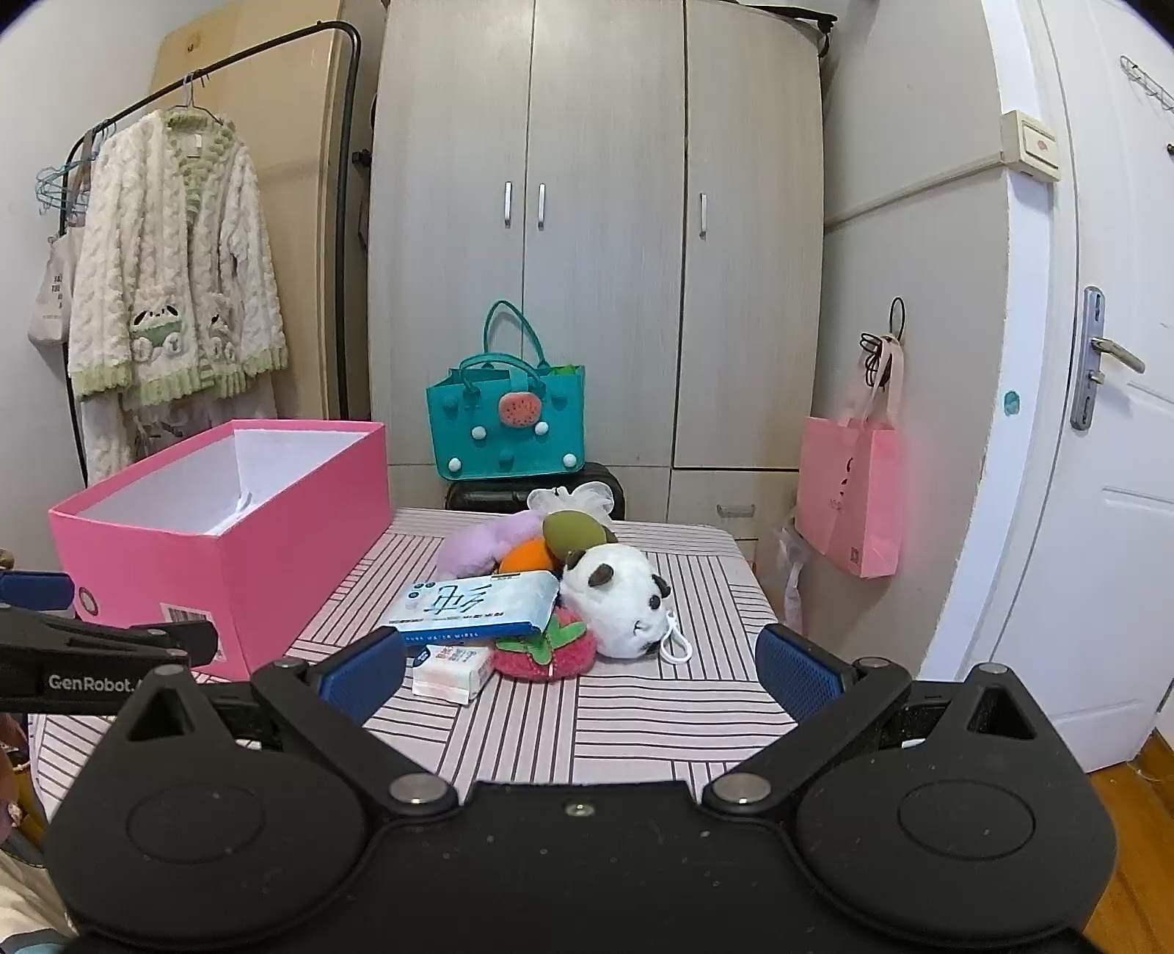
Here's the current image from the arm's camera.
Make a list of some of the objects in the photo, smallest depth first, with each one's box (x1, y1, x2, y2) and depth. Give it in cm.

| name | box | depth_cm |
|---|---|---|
| pink box | [49, 420, 393, 679] | 30.0 |
| small white box | [411, 644, 492, 704] | 31.8 |
| red strawberry plush | [492, 607, 597, 681] | 34.2 |
| panda plush toy | [560, 544, 693, 664] | 34.7 |
| green plush toy | [543, 510, 616, 563] | 40.6 |
| orange plush toy | [496, 537, 558, 575] | 41.9 |
| purple plush toy | [436, 510, 544, 579] | 43.8 |
| white knit cardigan | [69, 111, 287, 408] | 82.1 |
| pink tote bag | [796, 335, 904, 578] | 91.5 |
| teal handbag | [426, 300, 586, 481] | 104.2 |
| black suitcase | [445, 462, 625, 520] | 106.2 |

